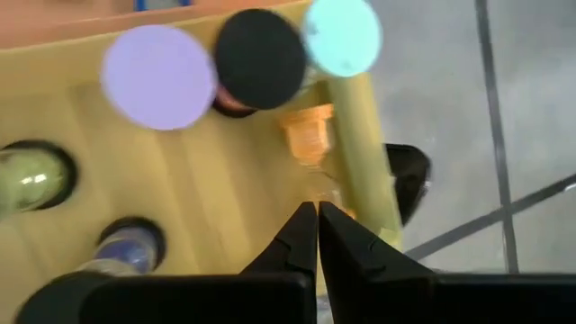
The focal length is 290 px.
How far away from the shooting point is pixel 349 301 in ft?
0.22

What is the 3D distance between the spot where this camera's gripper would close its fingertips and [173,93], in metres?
0.08

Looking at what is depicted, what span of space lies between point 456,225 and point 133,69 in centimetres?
166.8

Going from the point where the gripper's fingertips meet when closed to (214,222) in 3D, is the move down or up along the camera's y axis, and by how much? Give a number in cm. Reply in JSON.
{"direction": "down", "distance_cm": 3.0}

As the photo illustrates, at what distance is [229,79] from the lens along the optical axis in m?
0.13

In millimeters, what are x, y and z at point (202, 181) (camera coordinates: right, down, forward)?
(-71, 15, 228)

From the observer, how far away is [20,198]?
0.16 meters

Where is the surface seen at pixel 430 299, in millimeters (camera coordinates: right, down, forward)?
(17, 17, 36)

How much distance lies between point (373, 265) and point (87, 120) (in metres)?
0.22

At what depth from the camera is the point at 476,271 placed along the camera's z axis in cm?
155.8

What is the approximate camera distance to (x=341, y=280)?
0.07 meters

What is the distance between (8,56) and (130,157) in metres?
0.09

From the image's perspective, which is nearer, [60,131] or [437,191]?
[60,131]

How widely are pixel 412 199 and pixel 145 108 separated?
205 millimetres

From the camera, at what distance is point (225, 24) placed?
0.13m

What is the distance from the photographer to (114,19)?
0.20 m

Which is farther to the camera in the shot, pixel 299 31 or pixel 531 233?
pixel 531 233

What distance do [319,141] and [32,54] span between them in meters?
0.17

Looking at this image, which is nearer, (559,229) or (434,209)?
(434,209)

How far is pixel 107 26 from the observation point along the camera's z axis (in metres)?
0.20

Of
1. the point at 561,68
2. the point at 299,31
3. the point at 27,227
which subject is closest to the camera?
the point at 299,31

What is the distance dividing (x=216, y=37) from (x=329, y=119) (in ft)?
0.45

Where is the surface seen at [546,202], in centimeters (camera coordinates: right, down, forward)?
(150.6, 24.3, 170.5)

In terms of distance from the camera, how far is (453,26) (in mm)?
1356

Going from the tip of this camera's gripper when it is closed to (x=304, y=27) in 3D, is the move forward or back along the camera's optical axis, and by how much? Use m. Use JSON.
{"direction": "forward", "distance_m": 0.033}

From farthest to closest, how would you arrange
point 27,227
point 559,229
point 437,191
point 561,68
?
point 559,229 > point 561,68 > point 437,191 > point 27,227

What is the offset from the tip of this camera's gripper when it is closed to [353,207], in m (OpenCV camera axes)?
(0.042, 0.021, 0.146)
